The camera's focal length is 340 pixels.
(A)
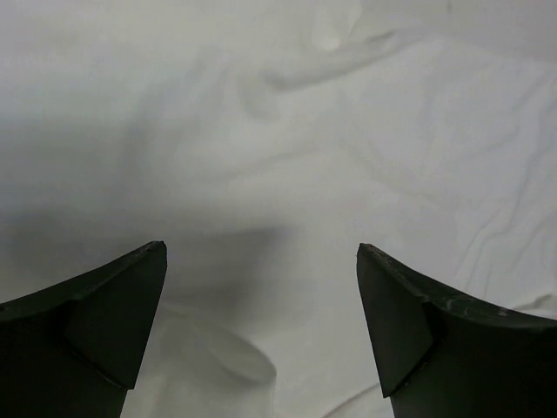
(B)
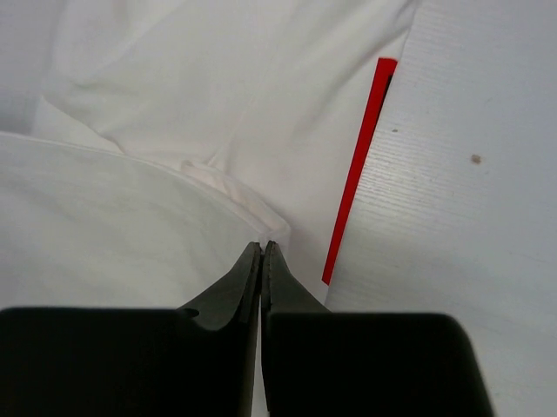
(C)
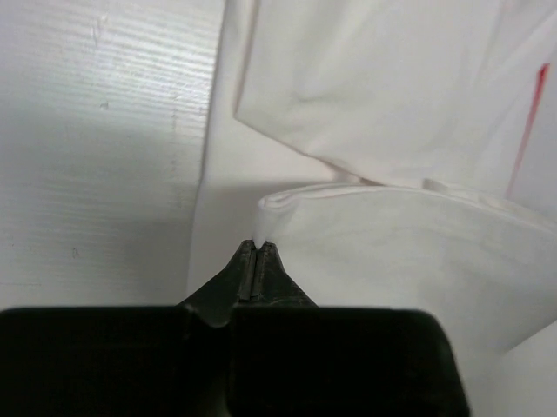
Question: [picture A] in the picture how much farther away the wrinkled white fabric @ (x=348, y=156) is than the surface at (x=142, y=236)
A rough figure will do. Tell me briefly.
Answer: The wrinkled white fabric @ (x=348, y=156) is 2 inches farther back.

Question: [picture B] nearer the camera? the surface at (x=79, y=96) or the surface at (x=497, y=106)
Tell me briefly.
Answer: Looks like the surface at (x=497, y=106).

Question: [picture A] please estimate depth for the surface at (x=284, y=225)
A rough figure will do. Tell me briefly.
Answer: Around 8 inches.

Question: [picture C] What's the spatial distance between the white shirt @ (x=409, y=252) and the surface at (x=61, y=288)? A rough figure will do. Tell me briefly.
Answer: 9 inches

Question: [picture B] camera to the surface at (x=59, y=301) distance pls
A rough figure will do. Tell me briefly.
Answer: Depth: 11 inches.

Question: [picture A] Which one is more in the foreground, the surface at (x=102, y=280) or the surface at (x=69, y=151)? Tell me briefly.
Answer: The closer one is the surface at (x=102, y=280).

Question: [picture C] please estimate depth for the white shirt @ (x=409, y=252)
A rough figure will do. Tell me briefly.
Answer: Roughly 10 inches.

